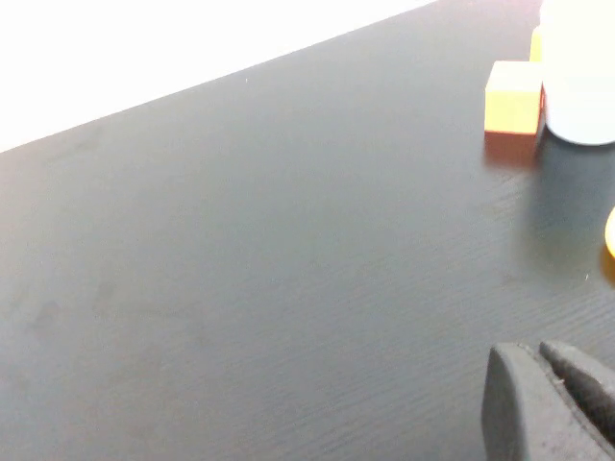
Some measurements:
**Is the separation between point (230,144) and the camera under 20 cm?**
No.

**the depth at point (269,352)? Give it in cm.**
~32.5 cm.

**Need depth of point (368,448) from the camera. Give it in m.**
~0.273 m.

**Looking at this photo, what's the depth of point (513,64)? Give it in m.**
~0.427 m.

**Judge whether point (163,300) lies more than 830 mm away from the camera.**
No.

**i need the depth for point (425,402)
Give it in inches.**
~11.2 in.

